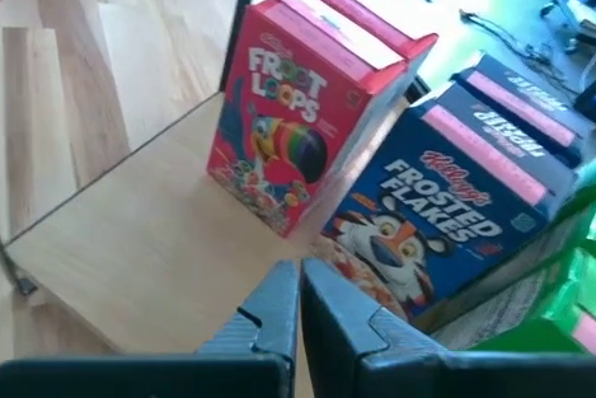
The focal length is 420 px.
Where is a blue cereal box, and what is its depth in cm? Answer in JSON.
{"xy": [459, 191], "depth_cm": 18.3}
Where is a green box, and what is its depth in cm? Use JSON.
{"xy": [572, 310], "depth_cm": 13.8}
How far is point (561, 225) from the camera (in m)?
0.20
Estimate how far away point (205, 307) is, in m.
0.23
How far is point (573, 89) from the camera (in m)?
2.64
